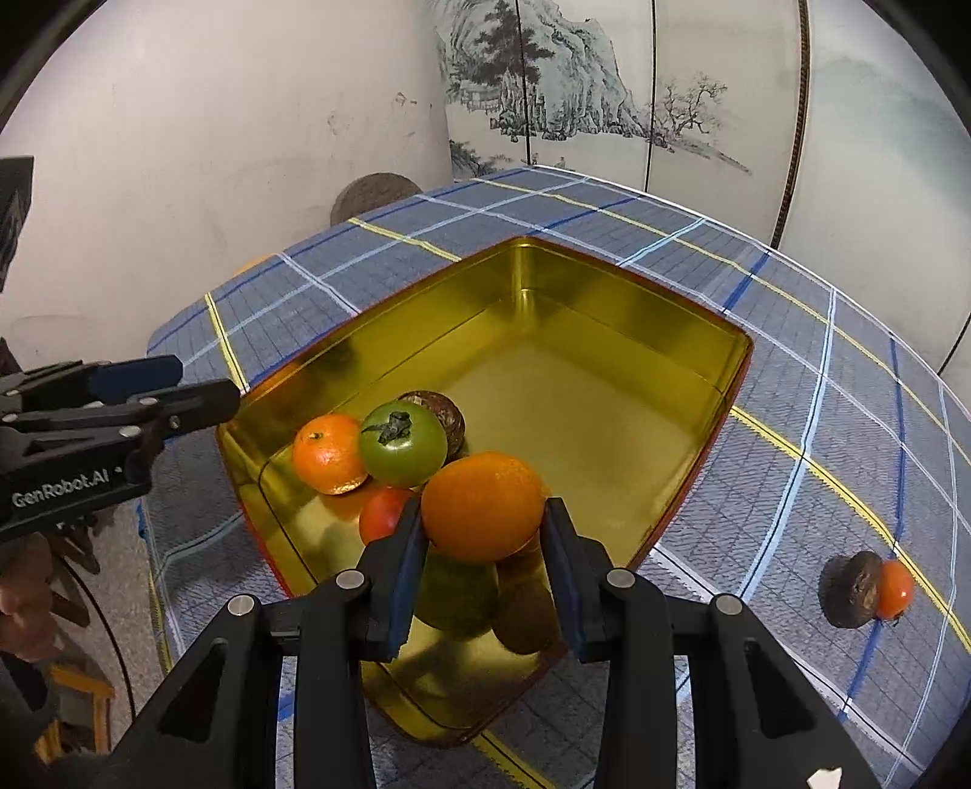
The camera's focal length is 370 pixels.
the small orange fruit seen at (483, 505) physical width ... 3.6 cm
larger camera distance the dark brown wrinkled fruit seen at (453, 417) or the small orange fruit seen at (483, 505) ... the dark brown wrinkled fruit
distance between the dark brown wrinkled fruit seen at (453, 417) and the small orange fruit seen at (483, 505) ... 8.5 cm
